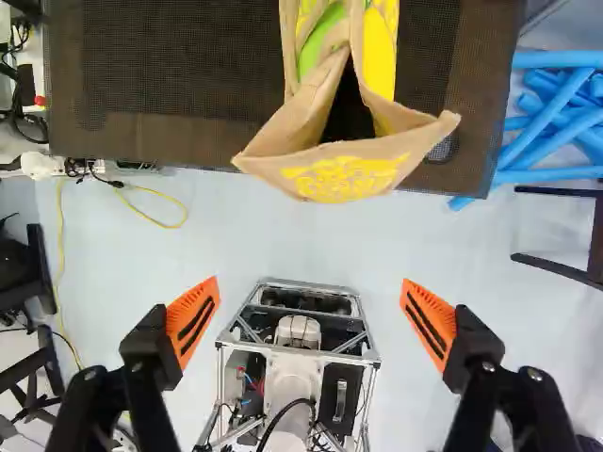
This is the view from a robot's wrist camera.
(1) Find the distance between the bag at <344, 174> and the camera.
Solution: ~0.308 m
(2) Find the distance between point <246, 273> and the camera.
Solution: ~1.301 m
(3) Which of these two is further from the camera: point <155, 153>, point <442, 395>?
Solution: Point <442, 395>
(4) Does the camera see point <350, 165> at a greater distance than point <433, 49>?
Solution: No
